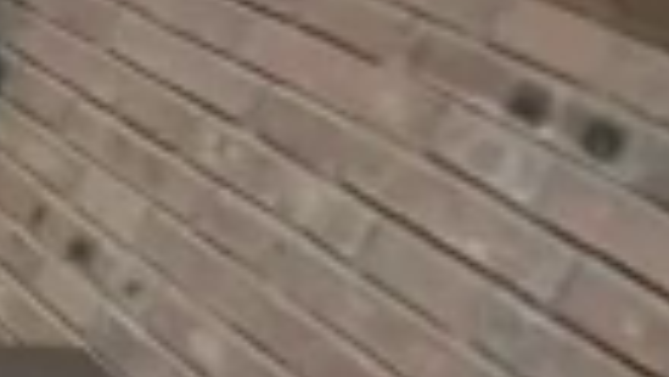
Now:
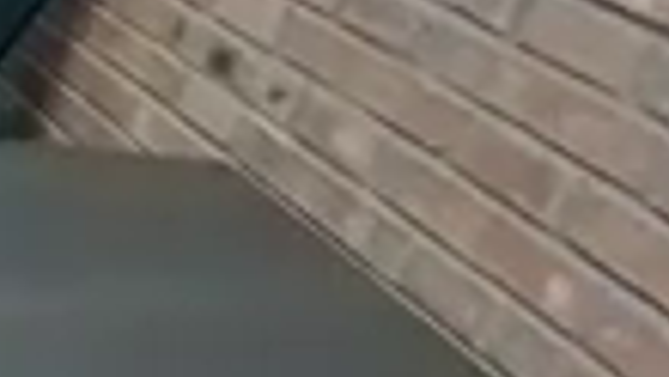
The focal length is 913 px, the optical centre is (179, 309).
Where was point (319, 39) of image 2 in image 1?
[176, 243]
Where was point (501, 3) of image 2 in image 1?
[350, 234]
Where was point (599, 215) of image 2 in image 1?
out of view
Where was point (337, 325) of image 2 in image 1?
out of view
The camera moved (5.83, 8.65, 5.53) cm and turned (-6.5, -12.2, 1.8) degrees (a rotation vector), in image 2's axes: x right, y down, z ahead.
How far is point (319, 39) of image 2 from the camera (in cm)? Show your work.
Same point in image 1: (176, 243)
Lens distortion: too large to triangulate
Depth by eye ≈ 86.7 cm
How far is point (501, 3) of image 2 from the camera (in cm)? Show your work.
Same point in image 1: (350, 234)
Lens distortion: too large to triangulate
Depth by eye ≈ 71.3 cm
